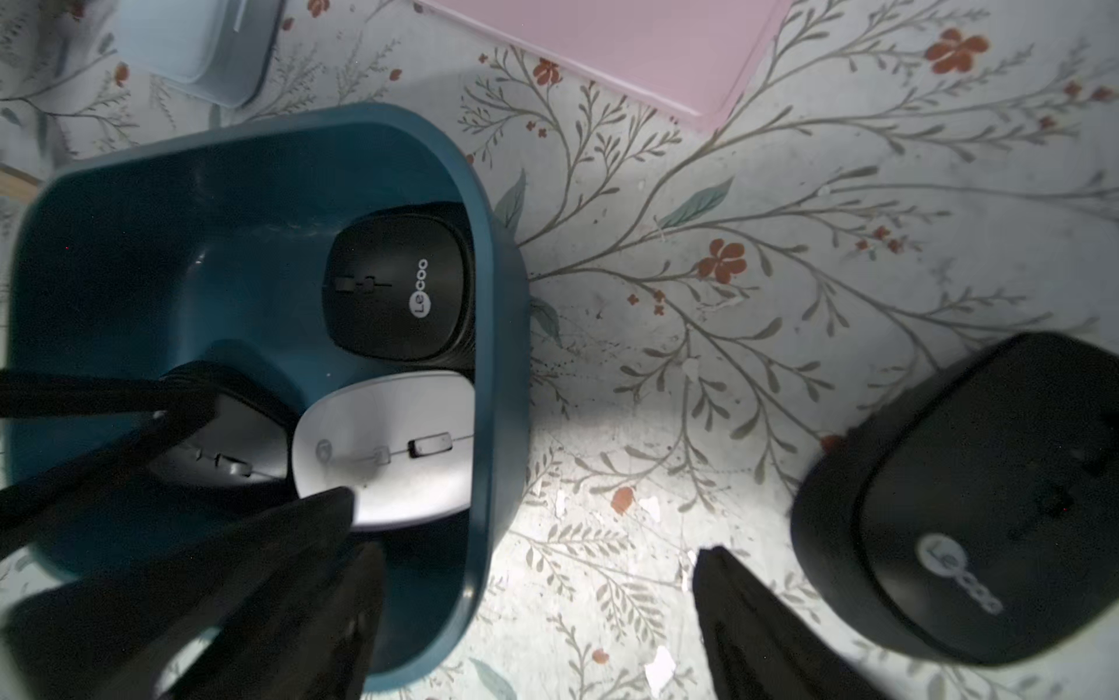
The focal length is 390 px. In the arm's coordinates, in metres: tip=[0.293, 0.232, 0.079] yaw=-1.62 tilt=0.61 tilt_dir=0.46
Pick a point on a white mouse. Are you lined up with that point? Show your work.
White mouse: at (386, 436)
Going straight down, the gripper lands at: (599, 486)
Error right in the picture ≈ -0.068 m
Error up in the picture ≈ 0.022 m
Picture right, in the arm's axes = (cos(yaw), sin(yaw)) = (cos(-1.62), sin(-1.62)) = (-0.049, -0.999)
Picture up, in the arm's axes = (-sin(yaw), cos(yaw)) = (0.999, -0.049)
Move = error right × picture right + error up × picture up = -0.068 × (-0.049, -0.999) + 0.022 × (0.999, -0.049) = (0.025, 0.067) m
New position = tip + move = (0.293, 0.232) + (0.025, 0.067) = (0.318, 0.299) m
Distance to move = √(0.025² + 0.067²) = 0.072 m
Lined up (within 0.02 m)? 0.072 ≥ 0.02, so no
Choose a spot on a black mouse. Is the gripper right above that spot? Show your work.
Black mouse: at (398, 283)
Going straight down, the gripper lands at: (599, 486)
Error right in the picture ≈ -0.065 m
Error up in the picture ≈ 0.073 m
Picture right, in the arm's axes = (cos(yaw), sin(yaw)) = (cos(-1.62), sin(-1.62)) = (-0.049, -0.999)
Picture up, in the arm's axes = (-sin(yaw), cos(yaw)) = (0.999, -0.049)
Move = error right × picture right + error up × picture up = -0.065 × (-0.049, -0.999) + 0.073 × (0.999, -0.049) = (0.076, 0.061) m
New position = tip + move = (0.293, 0.232) + (0.076, 0.061) = (0.369, 0.293) m
Distance to move = √(0.076² + 0.061²) = 0.097 m
Lined up (within 0.02 m)? 0.097 ≥ 0.02, so no
